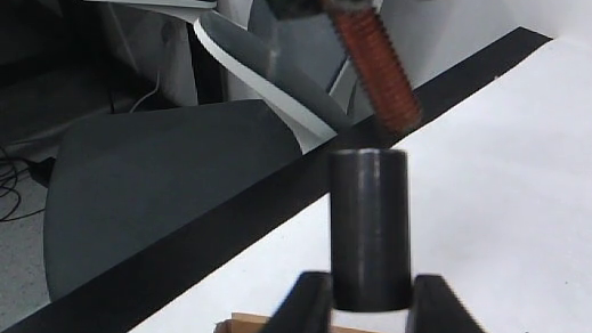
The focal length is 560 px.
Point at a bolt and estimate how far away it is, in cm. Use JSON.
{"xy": [376, 68], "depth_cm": 10.7}
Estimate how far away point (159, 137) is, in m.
0.997
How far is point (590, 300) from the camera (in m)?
0.440
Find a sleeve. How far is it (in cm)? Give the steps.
Pixel: (369, 222)
Edge pixels: (367, 148), (372, 312)
Span in pixels = √((372 − 367)² + (312 − 148)²) = 164 px
Physical span ≈ 3.3 cm
Depth = focal length × physical span / span in pixels = 560 × 3.3 / 164 = 11.3 cm
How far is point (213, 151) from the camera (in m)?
0.966
